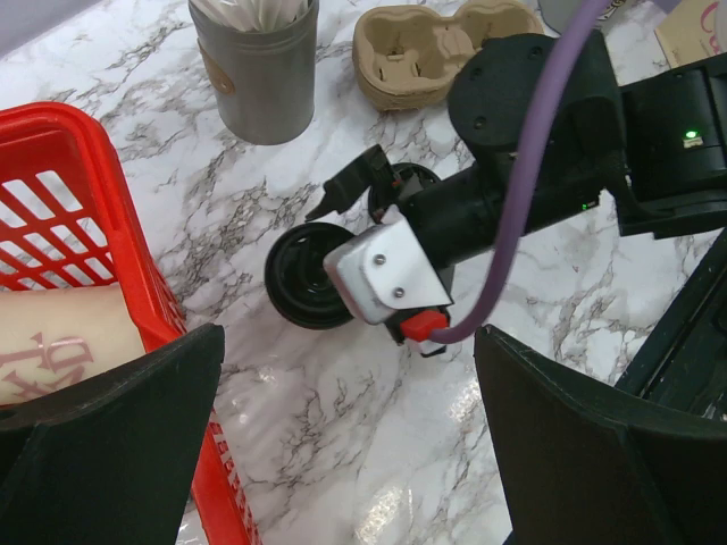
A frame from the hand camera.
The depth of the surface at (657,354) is 0.489 meters.
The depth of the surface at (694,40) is 0.564 meters.
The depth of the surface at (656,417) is 0.072 meters.
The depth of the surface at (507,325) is 0.471 meters.
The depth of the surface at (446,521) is 0.412 meters.
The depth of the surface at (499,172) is 0.223 meters.
